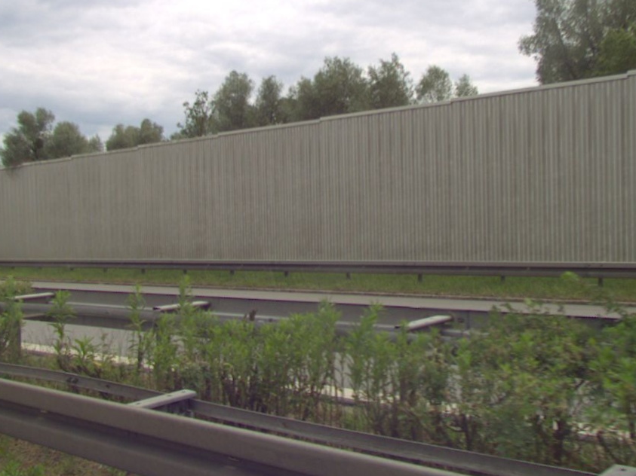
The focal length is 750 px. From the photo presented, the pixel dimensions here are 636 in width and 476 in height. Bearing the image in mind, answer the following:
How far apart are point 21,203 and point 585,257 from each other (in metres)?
22.8

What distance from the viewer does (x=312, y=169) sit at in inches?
834

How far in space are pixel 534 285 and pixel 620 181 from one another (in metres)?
2.82

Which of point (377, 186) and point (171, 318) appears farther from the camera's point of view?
point (377, 186)

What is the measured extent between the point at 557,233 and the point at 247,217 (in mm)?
9301

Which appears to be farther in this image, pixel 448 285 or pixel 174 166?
pixel 174 166

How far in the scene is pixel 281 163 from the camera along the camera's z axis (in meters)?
21.8

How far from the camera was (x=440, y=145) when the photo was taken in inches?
740

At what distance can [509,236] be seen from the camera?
701 inches

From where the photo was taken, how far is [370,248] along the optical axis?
794 inches

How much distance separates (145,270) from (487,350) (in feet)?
66.8

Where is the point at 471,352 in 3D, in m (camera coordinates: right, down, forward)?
(0.72, 0.53, 3.63)

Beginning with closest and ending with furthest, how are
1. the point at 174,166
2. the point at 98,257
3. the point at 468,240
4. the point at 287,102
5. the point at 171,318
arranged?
1. the point at 171,318
2. the point at 468,240
3. the point at 174,166
4. the point at 98,257
5. the point at 287,102

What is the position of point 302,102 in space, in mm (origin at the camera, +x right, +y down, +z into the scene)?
(-1290, -10322, 59037)

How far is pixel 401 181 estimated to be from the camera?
19485 millimetres

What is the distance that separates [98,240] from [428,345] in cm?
2542

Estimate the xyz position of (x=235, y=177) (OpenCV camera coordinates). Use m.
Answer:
(-2.57, -1.83, 22.99)

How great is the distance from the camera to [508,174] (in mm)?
17755

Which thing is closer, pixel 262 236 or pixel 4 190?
pixel 262 236

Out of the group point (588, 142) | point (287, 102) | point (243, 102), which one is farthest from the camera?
point (243, 102)

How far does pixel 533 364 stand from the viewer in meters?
3.24

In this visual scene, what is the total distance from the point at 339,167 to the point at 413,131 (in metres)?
2.42

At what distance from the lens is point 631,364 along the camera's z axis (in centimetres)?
309
